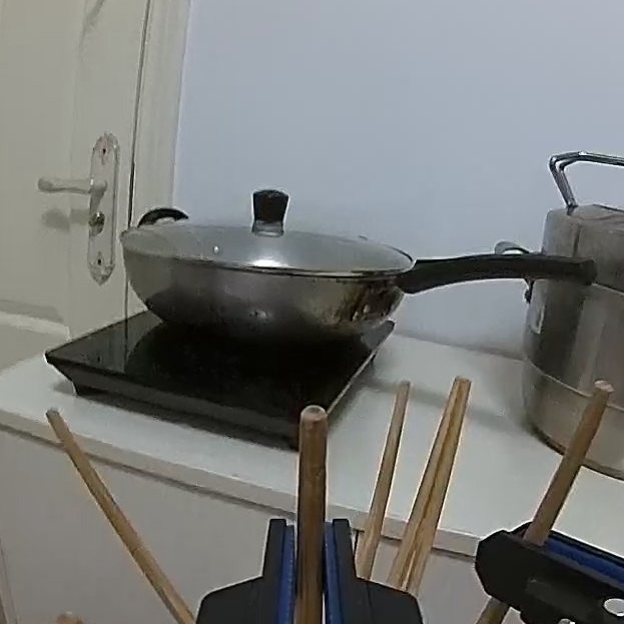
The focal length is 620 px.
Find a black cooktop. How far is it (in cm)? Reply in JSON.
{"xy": [204, 366], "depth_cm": 58.1}
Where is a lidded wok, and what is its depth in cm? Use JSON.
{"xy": [263, 272], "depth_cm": 52.8}
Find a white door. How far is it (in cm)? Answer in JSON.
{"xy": [23, 167], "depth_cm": 101.1}
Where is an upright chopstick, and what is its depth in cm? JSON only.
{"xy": [313, 457], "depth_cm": 10.9}
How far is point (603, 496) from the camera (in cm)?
49.4
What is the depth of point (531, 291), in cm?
60.5
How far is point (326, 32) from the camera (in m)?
0.792
